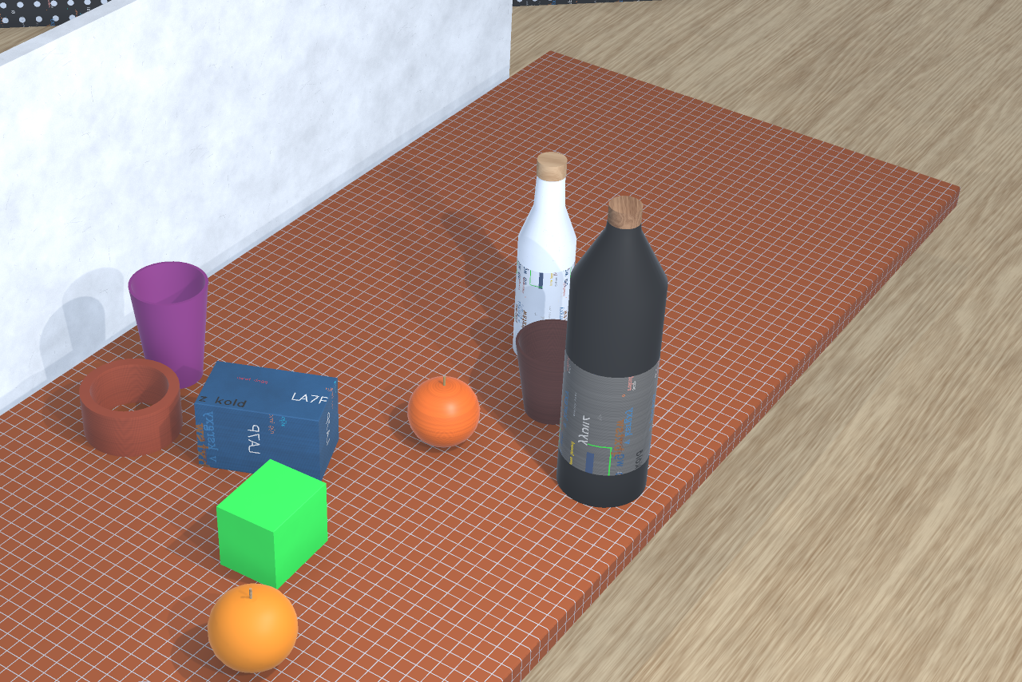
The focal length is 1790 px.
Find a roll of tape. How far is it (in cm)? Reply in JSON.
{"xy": [134, 424], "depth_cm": 172.4}
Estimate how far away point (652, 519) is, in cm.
170.4
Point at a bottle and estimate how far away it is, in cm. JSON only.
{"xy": [612, 362], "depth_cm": 161.2}
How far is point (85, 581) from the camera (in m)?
1.603
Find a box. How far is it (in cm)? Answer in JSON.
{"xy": [267, 419], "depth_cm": 168.9}
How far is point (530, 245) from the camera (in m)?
1.819
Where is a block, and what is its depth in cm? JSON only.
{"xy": [272, 524], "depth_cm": 157.0}
